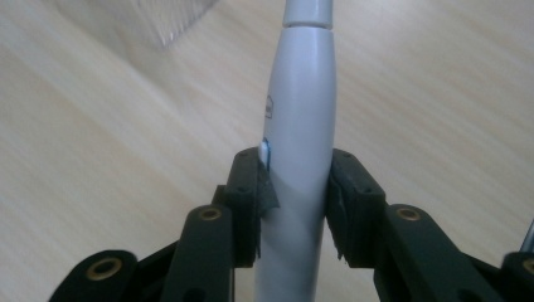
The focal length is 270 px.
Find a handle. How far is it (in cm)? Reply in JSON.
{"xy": [301, 156], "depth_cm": 8.4}
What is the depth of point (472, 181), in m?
0.217
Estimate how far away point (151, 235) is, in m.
0.191
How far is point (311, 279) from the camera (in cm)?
9.5
